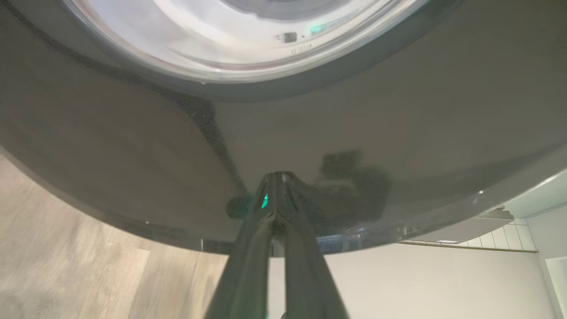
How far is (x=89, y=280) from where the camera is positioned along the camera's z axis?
56.6 centimetres

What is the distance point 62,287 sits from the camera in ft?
1.610

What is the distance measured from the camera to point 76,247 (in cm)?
51.9

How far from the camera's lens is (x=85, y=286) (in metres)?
0.555
